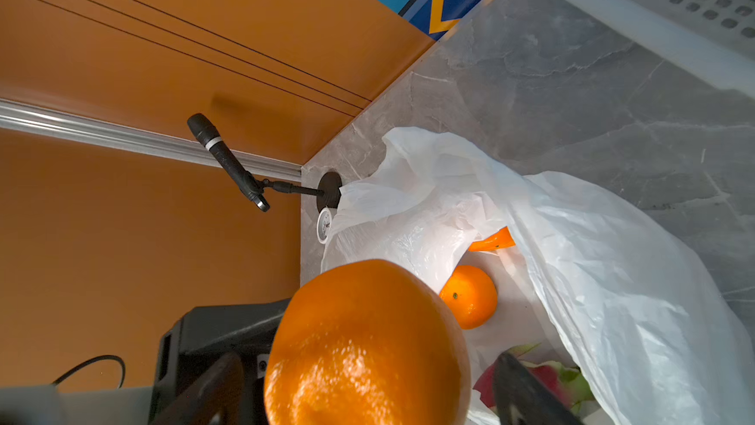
- If the pink-and-green dragon fruit @ [567, 383] and the orange fruit @ [368, 378] swapped places, would the pink-and-green dragon fruit @ [567, 383] look bigger to the camera afterward?
= yes
- Suppose the picture is shown in a mirror. Does the white basket @ [701, 6] then appear on the left?
= yes
- In a top-bottom mirrored copy of this photo, which side shows the pink-and-green dragon fruit @ [567, 383], right or left?
= right
